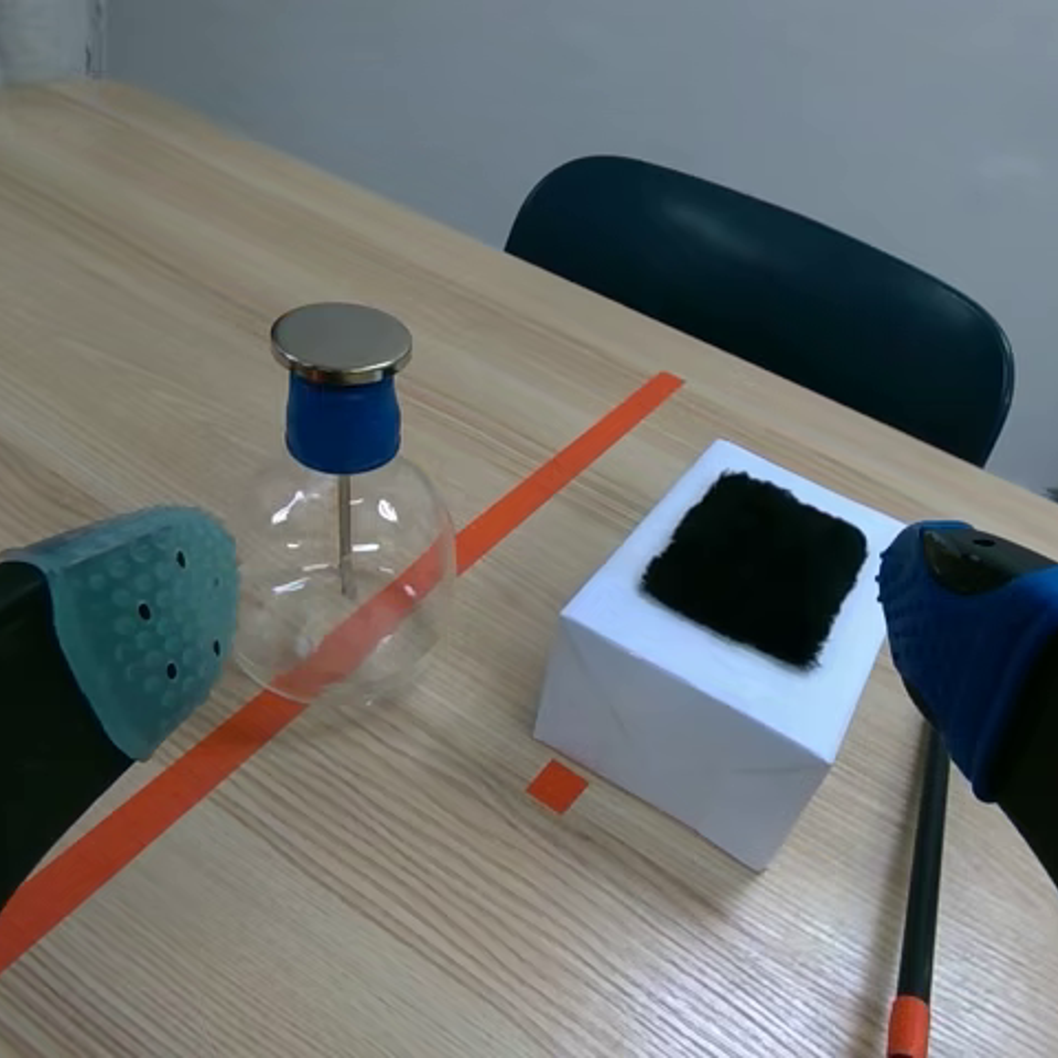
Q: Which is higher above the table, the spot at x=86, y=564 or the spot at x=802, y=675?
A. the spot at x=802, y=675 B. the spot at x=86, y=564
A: B
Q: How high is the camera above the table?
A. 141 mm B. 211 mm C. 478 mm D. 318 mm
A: D
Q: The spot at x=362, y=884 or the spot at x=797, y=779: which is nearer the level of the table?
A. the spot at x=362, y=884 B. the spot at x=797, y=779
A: A
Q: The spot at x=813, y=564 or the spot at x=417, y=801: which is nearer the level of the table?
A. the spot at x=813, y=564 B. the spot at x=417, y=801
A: B
